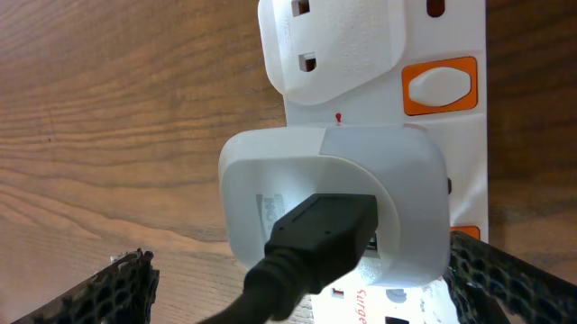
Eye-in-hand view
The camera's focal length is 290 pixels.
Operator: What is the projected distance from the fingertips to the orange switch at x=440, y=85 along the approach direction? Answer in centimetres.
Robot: 1.7 centimetres
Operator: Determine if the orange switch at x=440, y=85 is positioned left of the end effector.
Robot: No
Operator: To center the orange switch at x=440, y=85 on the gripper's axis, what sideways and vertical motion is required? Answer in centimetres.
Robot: Right 4.6 centimetres, up 5.5 centimetres
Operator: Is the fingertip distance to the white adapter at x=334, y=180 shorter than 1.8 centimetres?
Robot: No
